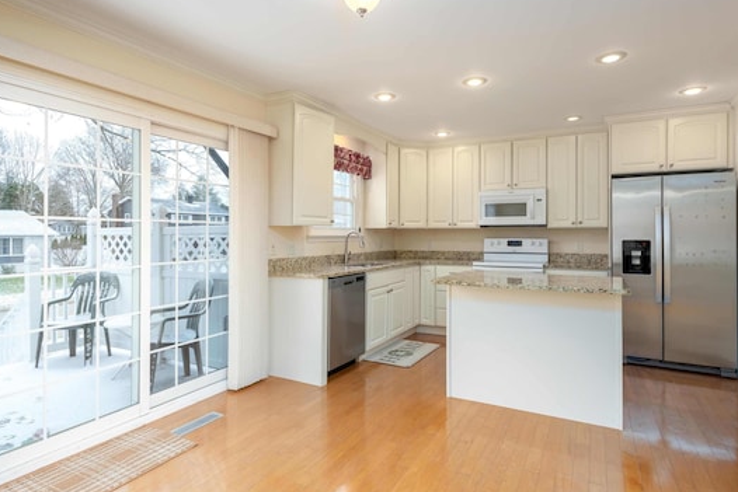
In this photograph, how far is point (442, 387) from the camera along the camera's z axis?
3518 mm

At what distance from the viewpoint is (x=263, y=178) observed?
3.60 metres

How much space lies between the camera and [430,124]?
4.61 m

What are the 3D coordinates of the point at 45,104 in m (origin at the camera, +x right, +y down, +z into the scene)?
(-1.73, -0.76, 2.27)

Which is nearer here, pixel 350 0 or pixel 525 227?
pixel 350 0

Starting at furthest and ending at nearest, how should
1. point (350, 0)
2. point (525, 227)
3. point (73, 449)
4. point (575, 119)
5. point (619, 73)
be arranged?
point (525, 227) > point (575, 119) > point (619, 73) > point (73, 449) > point (350, 0)

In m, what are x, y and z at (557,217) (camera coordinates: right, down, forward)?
(2.15, -0.33, 4.83)

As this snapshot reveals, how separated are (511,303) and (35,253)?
2.94 meters

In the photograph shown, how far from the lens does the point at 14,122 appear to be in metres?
2.19

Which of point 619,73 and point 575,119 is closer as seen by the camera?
point 619,73

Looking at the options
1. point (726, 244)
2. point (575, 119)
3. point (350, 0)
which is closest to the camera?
point (350, 0)

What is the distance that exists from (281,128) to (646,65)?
2790 millimetres

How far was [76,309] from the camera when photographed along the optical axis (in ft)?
8.11

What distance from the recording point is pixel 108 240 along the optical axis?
8.58 feet

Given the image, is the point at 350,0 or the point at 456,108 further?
the point at 456,108

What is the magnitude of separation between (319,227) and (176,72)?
199 cm

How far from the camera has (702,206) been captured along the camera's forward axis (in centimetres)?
375

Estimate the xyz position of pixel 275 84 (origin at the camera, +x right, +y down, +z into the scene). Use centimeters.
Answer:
(-75, -130, 339)

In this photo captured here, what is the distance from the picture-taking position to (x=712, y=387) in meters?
3.48

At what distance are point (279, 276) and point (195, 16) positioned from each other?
2093 millimetres

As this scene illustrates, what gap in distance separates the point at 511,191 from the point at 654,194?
57.4 inches

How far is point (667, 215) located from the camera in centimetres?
386

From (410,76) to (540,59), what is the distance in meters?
0.92
